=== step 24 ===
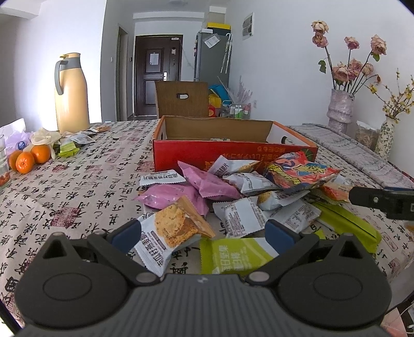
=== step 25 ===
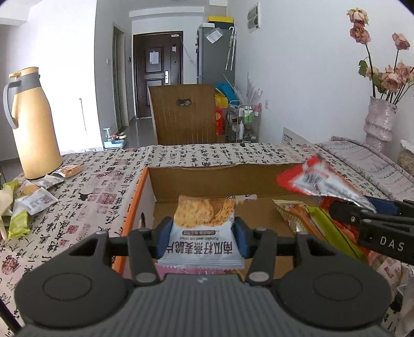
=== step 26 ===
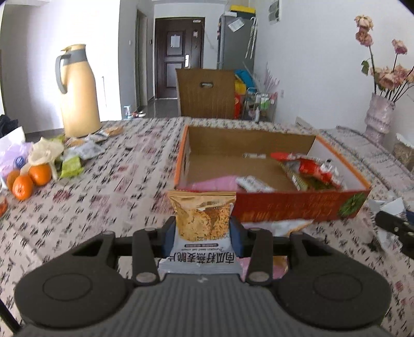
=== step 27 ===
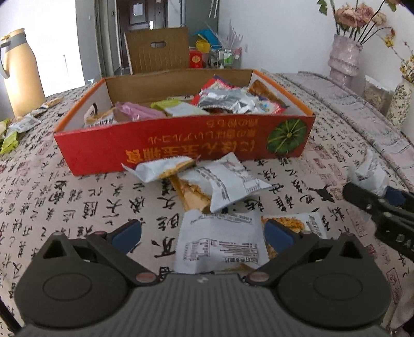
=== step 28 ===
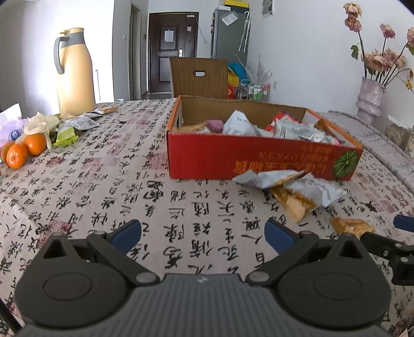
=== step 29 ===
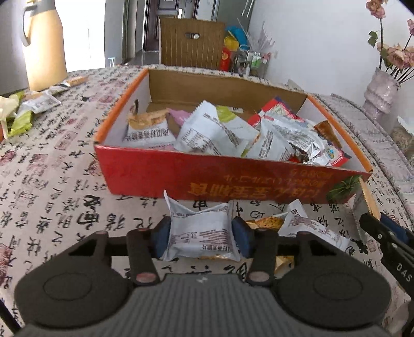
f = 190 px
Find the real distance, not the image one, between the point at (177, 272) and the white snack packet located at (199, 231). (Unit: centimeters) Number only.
5.0
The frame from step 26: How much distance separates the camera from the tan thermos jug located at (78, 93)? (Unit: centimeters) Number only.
46.4
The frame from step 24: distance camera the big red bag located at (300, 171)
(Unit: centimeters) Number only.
24.7
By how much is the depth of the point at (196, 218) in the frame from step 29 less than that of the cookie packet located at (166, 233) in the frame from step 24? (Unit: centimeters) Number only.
4.6
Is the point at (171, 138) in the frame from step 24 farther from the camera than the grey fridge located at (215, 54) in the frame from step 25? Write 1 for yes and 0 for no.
0
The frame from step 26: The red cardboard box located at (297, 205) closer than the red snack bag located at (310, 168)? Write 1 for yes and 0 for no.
1
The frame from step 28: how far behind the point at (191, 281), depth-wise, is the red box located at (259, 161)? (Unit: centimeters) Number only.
19.1
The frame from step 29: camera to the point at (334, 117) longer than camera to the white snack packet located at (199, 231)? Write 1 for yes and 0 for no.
1
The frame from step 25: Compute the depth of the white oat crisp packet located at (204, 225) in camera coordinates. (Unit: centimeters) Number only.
13.0
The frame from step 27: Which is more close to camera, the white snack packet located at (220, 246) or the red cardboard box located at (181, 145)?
white snack packet
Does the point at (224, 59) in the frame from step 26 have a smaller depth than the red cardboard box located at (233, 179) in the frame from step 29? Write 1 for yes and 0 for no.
0
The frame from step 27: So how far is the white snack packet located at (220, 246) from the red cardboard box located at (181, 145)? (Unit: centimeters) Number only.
11.8
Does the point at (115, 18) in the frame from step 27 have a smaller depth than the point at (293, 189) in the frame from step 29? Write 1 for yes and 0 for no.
0
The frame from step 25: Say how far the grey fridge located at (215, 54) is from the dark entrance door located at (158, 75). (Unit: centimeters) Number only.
201.4
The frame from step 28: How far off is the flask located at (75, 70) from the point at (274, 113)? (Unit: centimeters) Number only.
59.8
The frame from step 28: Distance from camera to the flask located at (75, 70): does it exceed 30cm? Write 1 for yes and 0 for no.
1
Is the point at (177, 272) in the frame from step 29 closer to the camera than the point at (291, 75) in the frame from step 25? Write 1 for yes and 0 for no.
1
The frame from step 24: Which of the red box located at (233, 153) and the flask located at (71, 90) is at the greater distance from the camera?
flask
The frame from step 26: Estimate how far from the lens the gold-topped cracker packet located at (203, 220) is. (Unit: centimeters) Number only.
12.8
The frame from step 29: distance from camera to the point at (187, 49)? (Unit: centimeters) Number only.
93.2
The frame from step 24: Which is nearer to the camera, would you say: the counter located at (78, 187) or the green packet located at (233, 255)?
green packet
